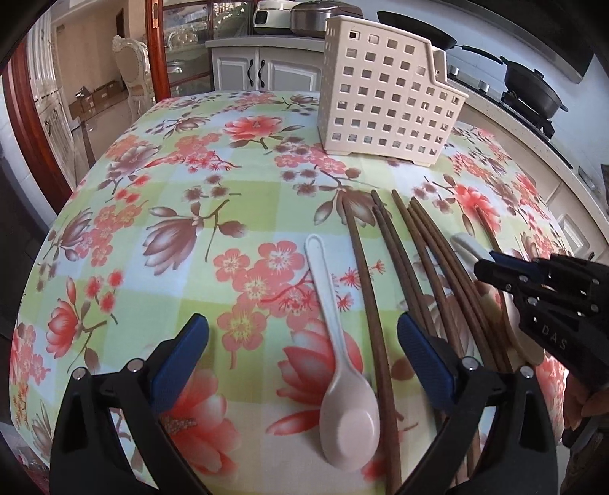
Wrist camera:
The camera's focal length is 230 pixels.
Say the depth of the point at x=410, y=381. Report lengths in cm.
11.4
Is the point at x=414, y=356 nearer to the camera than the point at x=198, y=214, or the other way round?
point at x=414, y=356
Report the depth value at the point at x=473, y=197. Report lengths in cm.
22.9
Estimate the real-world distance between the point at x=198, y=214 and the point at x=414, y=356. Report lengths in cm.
17.7
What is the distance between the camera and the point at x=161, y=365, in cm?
6.9
